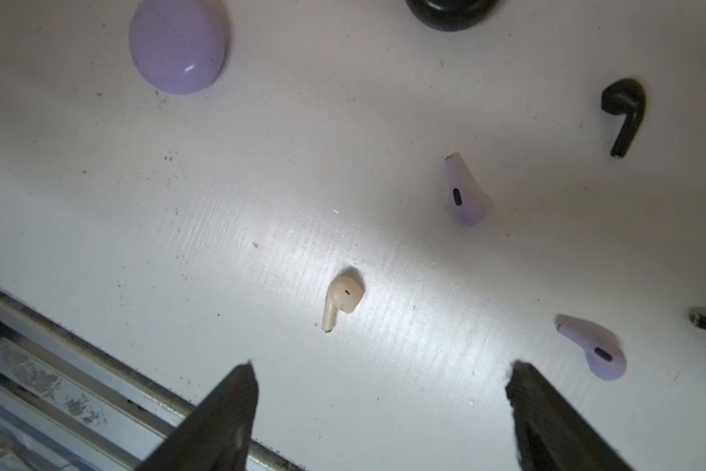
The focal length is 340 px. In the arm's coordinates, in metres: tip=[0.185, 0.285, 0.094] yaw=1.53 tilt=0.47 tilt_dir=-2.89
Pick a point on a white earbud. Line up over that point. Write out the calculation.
White earbud: pixel (345, 292)
Spot straight below the gripper: (401, 287)
Error right in the picture ≈ -0.028 m
Error up in the picture ≈ 0.000 m
Picture right, in the arm's axes = (cos(yaw), sin(yaw)) = (cos(1.53), sin(1.53)) = (0.041, 0.999)
Picture up, in the arm's axes = (-sin(yaw), cos(yaw)) = (-0.999, 0.041)
Move = error right · picture right + error up · picture up = -0.028 · (0.041, 0.999) + 0.000 · (-0.999, 0.041) = (-0.001, -0.028) m
New position = tip + move = (0.185, 0.285) + (-0.001, -0.028) = (0.184, 0.257) m
Distance to move = √((-0.001)² + (-0.028)²) = 0.028 m
Lined up before the move (within 0.02 m)? 0.028 ≥ 0.02, so no
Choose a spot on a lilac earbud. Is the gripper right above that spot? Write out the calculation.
Lilac earbud: pixel (591, 336)
Spot straight below the gripper: (401, 287)
Error right in the picture ≈ 0.091 m
Error up in the picture ≈ -0.017 m
Picture right, in the arm's axes = (cos(yaw), sin(yaw)) = (cos(1.53), sin(1.53)) = (0.041, 0.999)
Picture up, in the arm's axes = (-sin(yaw), cos(yaw)) = (-0.999, 0.041)
Move = error right · picture right + error up · picture up = 0.091 · (0.041, 0.999) + (-0.017) · (-0.999, 0.041) = (0.021, 0.090) m
New position = tip + move = (0.185, 0.285) + (0.021, 0.090) = (0.206, 0.375) m
Distance to move = √(0.021² + 0.090²) = 0.092 m
Lined up (within 0.02 m)? 0.092 ≥ 0.02, so no
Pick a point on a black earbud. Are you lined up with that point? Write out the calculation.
Black earbud: pixel (625, 98)
Spot straight below the gripper: (401, 287)
Error right in the picture ≈ 0.100 m
Error up in the picture ≈ 0.087 m
Picture right, in the arm's axes = (cos(yaw), sin(yaw)) = (cos(1.53), sin(1.53)) = (0.041, 0.999)
Picture up, in the arm's axes = (-sin(yaw), cos(yaw)) = (-0.999, 0.041)
Move = error right · picture right + error up · picture up = 0.100 · (0.041, 0.999) + 0.087 · (-0.999, 0.041) = (-0.083, 0.103) m
New position = tip + move = (0.185, 0.285) + (-0.083, 0.103) = (0.102, 0.388) m
Distance to move = √((-0.083)² + 0.103²) = 0.132 m
Lined up (within 0.02 m)? 0.132 ≥ 0.02, so no
